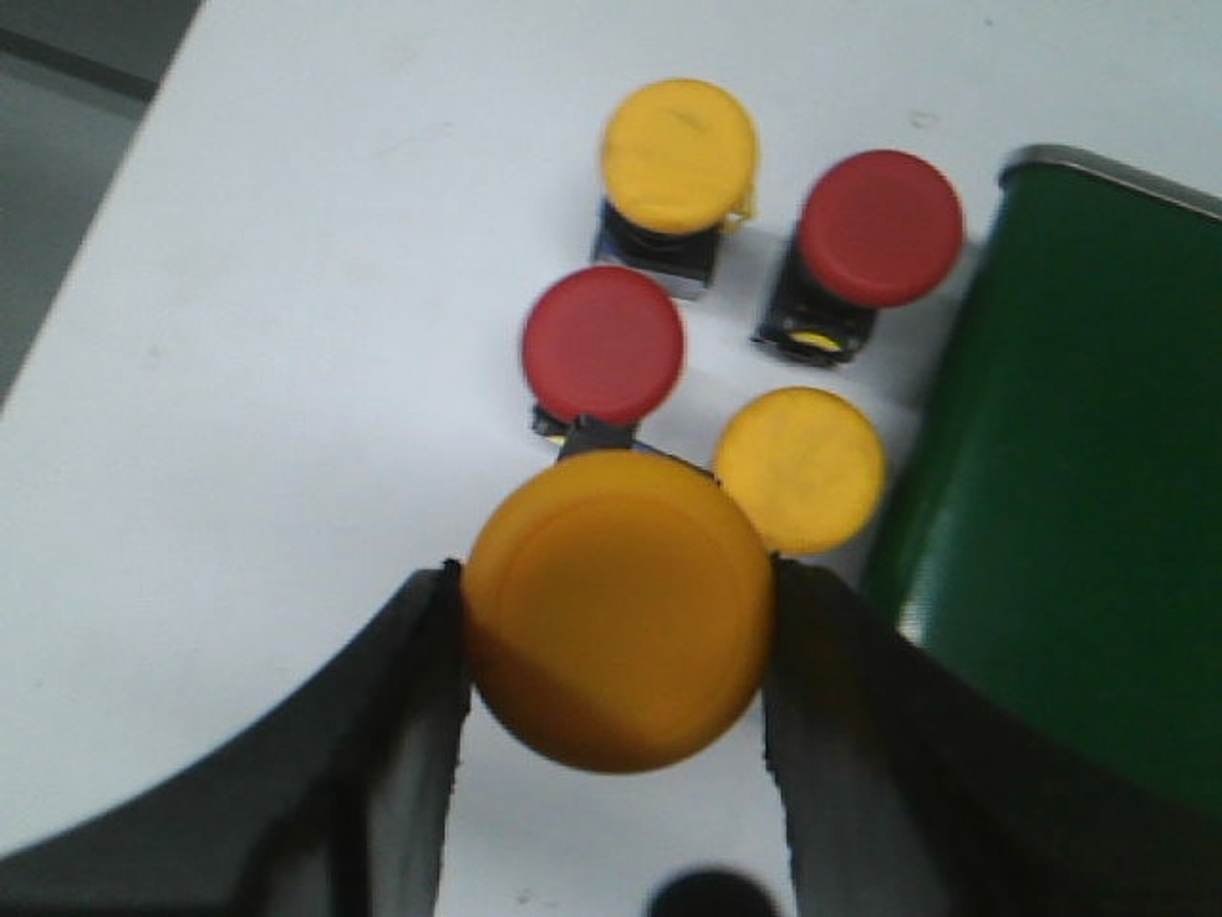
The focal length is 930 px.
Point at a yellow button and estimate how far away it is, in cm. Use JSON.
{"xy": [617, 581], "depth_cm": 11.3}
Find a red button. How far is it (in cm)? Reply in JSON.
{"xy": [604, 333], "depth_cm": 21.4}
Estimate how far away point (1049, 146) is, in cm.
23.0
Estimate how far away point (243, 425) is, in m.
0.287
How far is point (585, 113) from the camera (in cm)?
30.4
